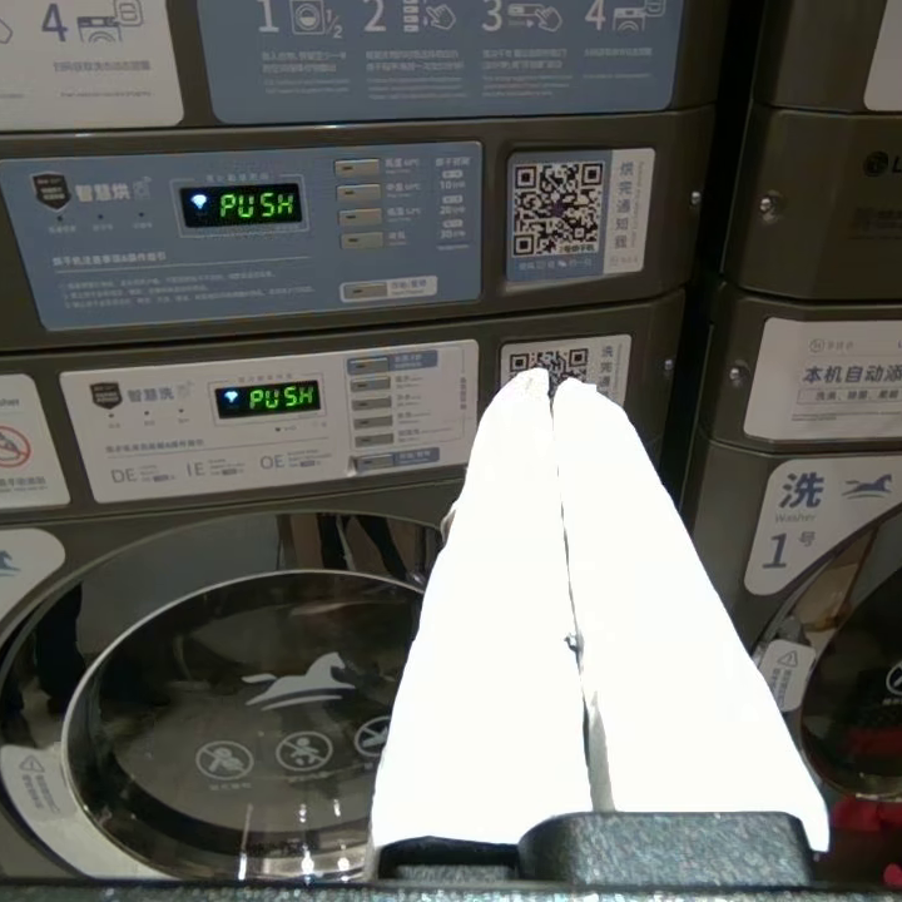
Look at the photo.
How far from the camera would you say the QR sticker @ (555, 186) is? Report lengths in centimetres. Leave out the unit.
53.9
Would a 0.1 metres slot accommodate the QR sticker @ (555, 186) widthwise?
Yes
